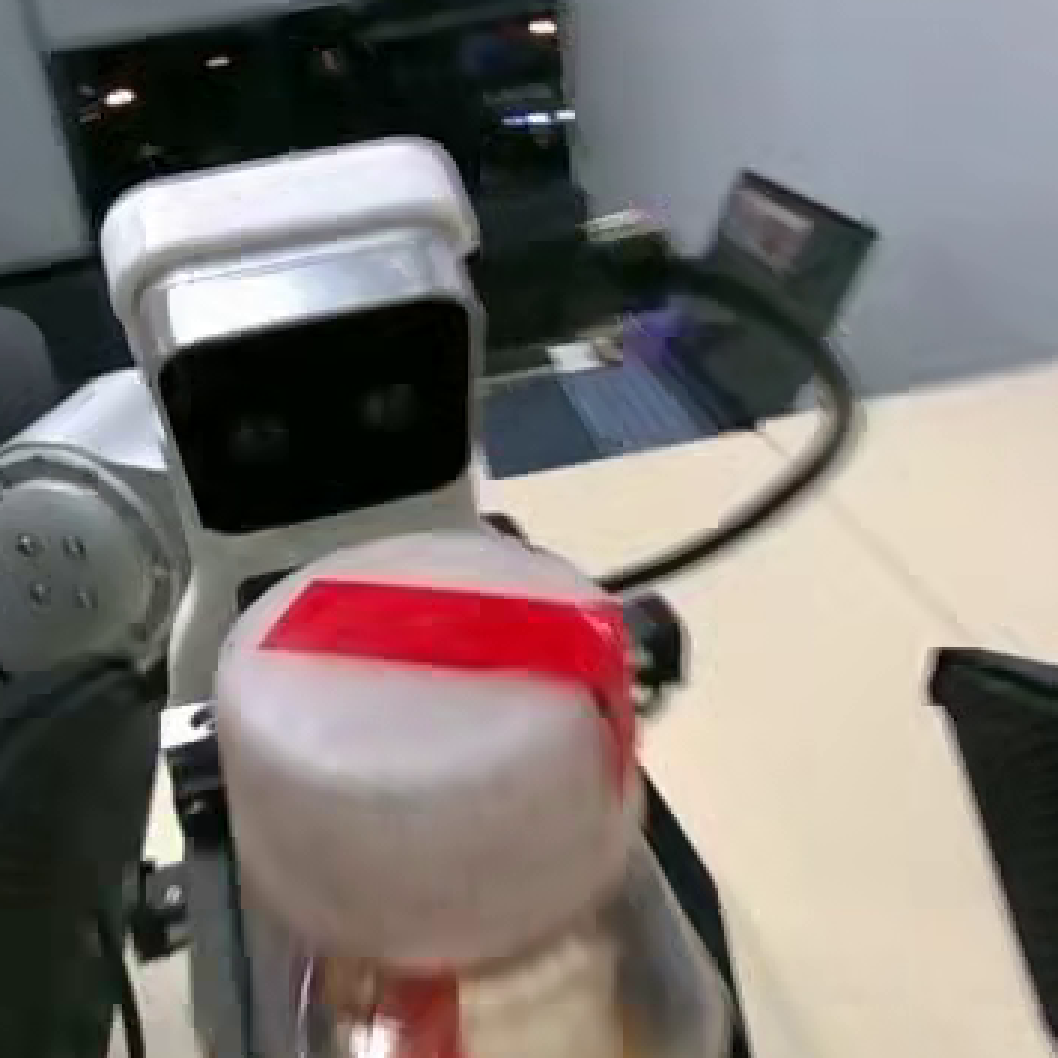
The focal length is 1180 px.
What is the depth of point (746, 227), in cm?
107.7
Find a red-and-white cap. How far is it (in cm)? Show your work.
Location: (421, 695)
Opposite edges: (224, 768), (631, 734)
Apparent span = √((631 - 224)² + (768 - 734)²) = 408 px
True span ≈ 3.4 cm
Depth = focal length × true span / apparent span = 1180 × 3.4 / 408 = 9.8 cm
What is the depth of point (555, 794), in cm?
9.2
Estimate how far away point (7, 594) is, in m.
0.282
